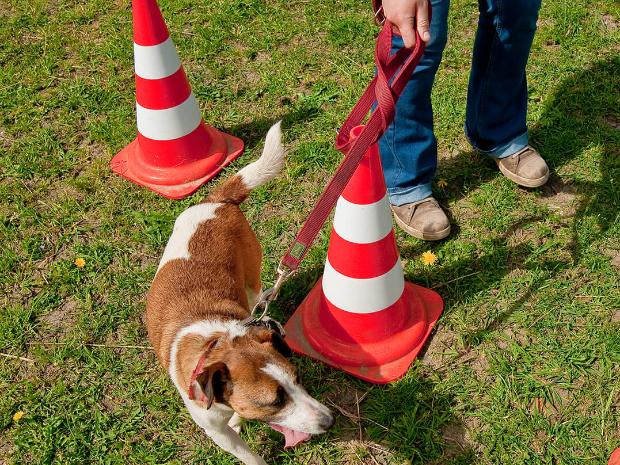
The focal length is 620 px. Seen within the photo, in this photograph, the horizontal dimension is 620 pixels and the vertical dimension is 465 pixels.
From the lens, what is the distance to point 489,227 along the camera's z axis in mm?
3550

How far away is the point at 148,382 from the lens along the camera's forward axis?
10.4 feet

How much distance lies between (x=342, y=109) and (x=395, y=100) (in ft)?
6.65

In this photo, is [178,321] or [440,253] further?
[440,253]

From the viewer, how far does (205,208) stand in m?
3.17

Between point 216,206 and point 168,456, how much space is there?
3.84ft

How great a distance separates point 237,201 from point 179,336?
2.61ft

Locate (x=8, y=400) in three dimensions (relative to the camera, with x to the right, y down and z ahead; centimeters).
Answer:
(-142, 80, 322)

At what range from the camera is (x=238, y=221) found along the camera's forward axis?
3.14 m

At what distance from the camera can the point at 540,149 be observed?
12.8 ft

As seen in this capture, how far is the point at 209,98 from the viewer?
14.9 ft

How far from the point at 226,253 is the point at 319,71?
6.97 feet

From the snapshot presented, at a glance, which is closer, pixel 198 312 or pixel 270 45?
pixel 198 312

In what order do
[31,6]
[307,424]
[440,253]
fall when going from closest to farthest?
[307,424]
[440,253]
[31,6]

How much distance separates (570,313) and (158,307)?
6.68ft

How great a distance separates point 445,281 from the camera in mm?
3354

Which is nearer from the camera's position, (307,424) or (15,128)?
(307,424)

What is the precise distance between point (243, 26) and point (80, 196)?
6.30 feet

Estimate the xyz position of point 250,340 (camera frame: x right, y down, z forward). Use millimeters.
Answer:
(-219, 416, 2467)

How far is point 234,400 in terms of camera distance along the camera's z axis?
2.39 metres

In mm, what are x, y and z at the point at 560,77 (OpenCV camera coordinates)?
(1813, -1119, 4311)

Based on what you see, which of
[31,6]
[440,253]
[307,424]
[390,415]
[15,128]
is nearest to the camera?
[307,424]

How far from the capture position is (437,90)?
4.39 metres
